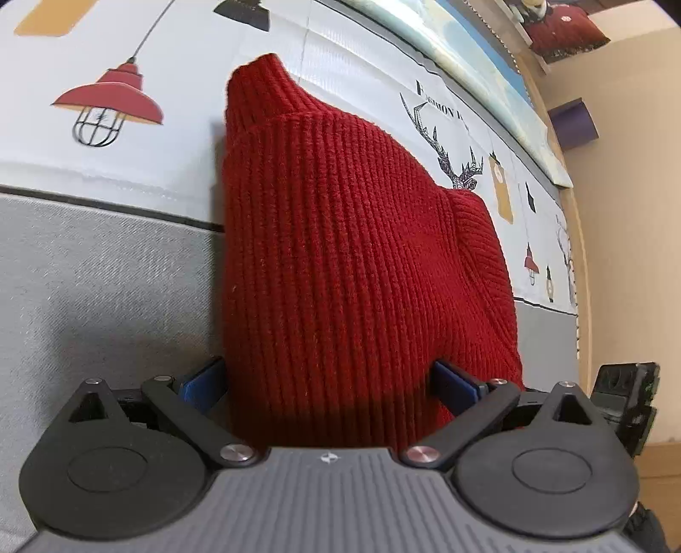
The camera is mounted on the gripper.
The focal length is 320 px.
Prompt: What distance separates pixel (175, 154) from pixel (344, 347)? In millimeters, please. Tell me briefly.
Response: Pixel (344, 347) lies at a distance from pixel (175, 154) of about 150 millimeters.

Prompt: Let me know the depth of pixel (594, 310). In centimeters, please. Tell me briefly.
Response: The camera sees pixel (594, 310) at a depth of 89.1 centimeters.

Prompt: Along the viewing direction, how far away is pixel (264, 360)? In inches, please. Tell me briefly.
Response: The depth of pixel (264, 360) is 4.8 inches.

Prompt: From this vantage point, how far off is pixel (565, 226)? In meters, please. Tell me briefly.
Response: Looking through the camera, pixel (565, 226) is about 0.742 meters away.

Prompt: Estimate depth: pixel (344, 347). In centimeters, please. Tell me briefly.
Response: The estimated depth of pixel (344, 347) from the camera is 11.9 centimeters.

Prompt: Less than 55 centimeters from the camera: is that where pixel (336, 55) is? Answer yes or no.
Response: yes

